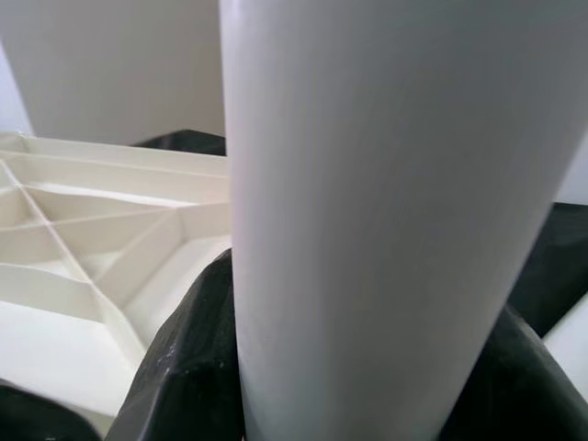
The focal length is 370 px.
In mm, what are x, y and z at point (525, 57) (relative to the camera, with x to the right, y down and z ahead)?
(26, -18, 43)

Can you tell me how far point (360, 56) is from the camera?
4.3 centimetres

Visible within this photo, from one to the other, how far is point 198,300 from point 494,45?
57 mm

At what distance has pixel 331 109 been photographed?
0.046 metres

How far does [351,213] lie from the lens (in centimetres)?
5.0

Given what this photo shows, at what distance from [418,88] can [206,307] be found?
47mm

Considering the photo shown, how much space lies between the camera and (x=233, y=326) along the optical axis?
0.061m

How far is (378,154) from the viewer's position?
4.7 centimetres

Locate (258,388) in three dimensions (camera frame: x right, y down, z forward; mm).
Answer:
(-6, 26, 56)

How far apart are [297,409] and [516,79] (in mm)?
52

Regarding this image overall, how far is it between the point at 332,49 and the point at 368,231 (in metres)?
0.023

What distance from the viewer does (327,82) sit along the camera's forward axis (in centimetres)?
4.5

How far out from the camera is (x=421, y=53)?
43mm

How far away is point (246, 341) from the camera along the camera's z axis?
56 millimetres

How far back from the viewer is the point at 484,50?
42 millimetres

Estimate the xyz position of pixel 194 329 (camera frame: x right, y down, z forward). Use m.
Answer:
(-0.016, 0.019, 0.060)

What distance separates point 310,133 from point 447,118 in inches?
0.65
